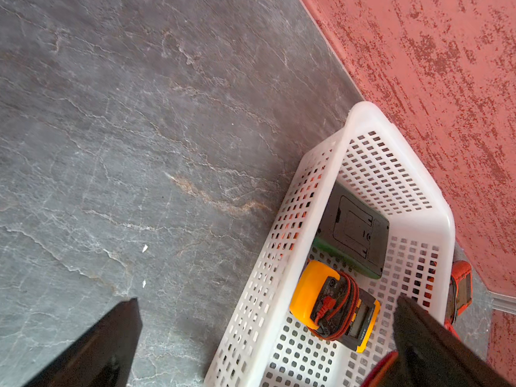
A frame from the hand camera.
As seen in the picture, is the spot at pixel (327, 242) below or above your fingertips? Above
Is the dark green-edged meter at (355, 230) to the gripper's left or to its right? Right
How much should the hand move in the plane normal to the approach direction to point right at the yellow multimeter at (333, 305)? Right 7.6 cm, down 17.7 cm
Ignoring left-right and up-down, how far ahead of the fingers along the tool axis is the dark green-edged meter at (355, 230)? 20.9 cm
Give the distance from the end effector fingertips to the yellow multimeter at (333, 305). 23.4 cm
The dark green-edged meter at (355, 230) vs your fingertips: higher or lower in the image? Higher
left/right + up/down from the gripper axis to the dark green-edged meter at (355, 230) Right 11.9 cm, down 14.2 cm
